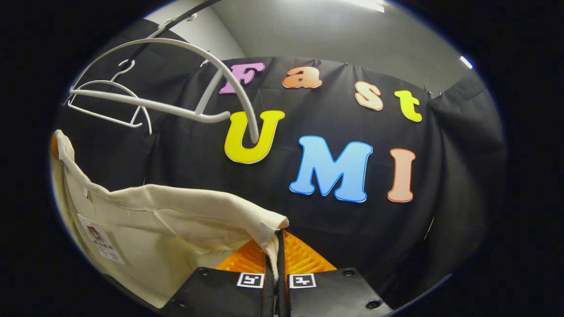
What's the camera-distance offset of pixel x=167, y=120 beyond pixel x=369, y=139, in millimeters?

Around 111 mm

What's the camera-distance offset of pixel x=222, y=96 beyond pixel x=260, y=183, in millimeters?

Around 186 mm

Find the distance between pixel x=318, y=169 and the camera. (Unit: millimeters)

Around 621 mm

please estimate depth for pixel x=214, y=150
(Unit: millimeters)

Around 696 mm

Tell me how far into the scene pixel x=393, y=238 sits, measured from the camera. (Unit: millimeters)

Around 480 mm

If you measured straight from pixel x=167, y=120 to pixel x=393, y=238 with a ruler, what would you get, in millimeters?

Around 1473 mm

